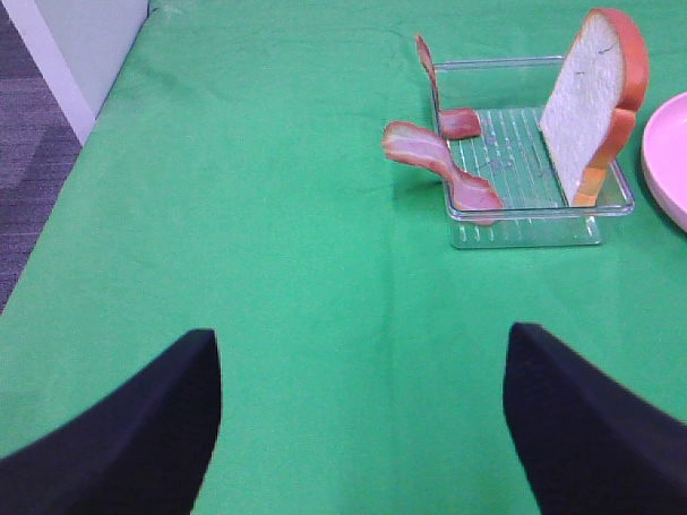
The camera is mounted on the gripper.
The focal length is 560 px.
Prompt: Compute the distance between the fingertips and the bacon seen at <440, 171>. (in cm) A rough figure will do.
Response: 31 cm

